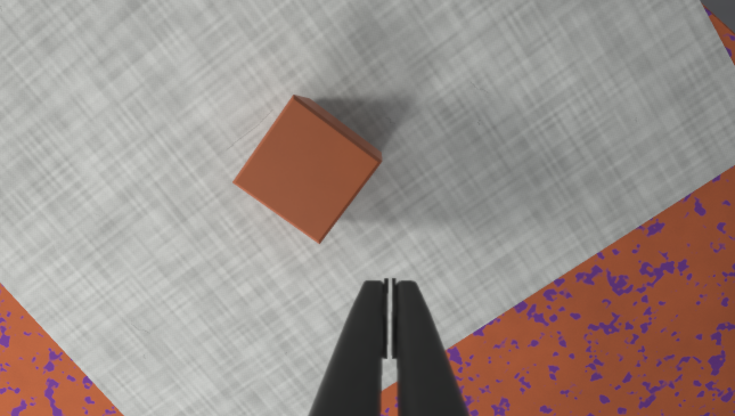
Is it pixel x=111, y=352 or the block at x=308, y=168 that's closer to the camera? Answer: the block at x=308, y=168
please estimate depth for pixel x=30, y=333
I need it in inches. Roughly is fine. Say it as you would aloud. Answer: ten inches
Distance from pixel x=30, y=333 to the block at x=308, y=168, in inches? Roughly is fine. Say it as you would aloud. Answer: eight inches
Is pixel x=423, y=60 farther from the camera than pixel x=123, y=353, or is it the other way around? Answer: pixel x=123, y=353
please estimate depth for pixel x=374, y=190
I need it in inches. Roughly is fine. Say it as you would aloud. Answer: nine inches
